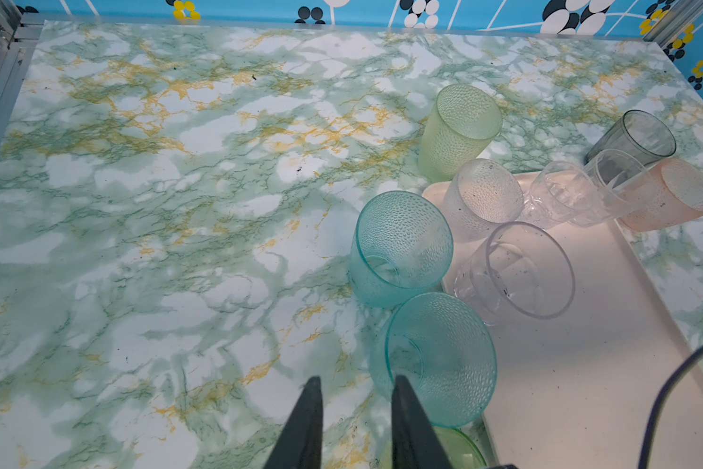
Prompt: If air were blown at the pale green tumbler from the outside inward toward the photo's middle, which way would the pale green tumbler be pushed, left or right?
Response: Left.

Prompt: Pulling the pale green tumbler to centre it in the picture: is the trailing edge its left or right side?
Response: Right.

Prompt: Measuring sideways from the tray at [586, 365], which edge of the frame, left or right, could a ruler reach in the shortest distance?
Response: Right.

